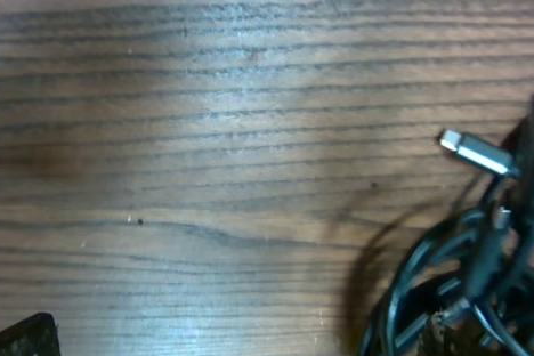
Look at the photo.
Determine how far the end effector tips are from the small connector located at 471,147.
about 0.135 m
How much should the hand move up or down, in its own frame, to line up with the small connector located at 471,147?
up 0.024 m
